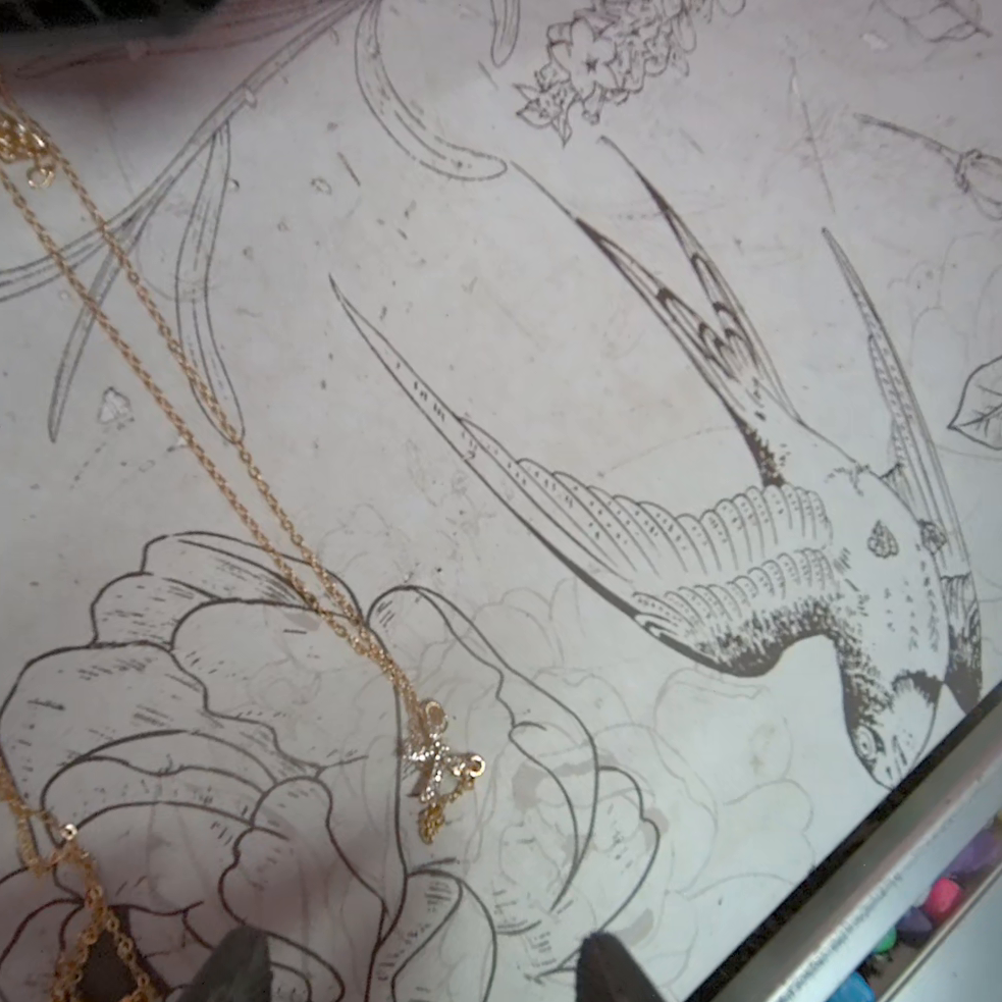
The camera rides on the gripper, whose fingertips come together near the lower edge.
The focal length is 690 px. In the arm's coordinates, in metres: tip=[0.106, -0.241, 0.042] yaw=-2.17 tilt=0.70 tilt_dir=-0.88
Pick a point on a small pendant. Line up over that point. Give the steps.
Small pendant: at (439, 762)
Spot straight below the gripper: (384, 906)
Offset right in the picture ≈ 0.011 m
Offset up in the picture ≈ 0.025 m
Picture right, in the arm's axes = (cos(yaw), sin(yaw)) = (cos(-2.17), sin(-2.17)) = (-0.564, -0.826)
Picture up, in the arm's axes = (-sin(yaw), cos(yaw)) = (0.826, -0.564)
Move = offset right * picture right + offset up * picture up = 0.011 * (-0.564, -0.826) + 0.025 * (0.826, -0.564) = (0.014, -0.023) m
Goal = tip + move = (0.106, -0.241) + (0.014, -0.023) = (0.120, -0.264) m
Distance to move = sqrt(0.014^2 + (-0.023)^2) = 0.027 m
Already lined up (within 0.02 m)? 0.027 >= 0.02, so no
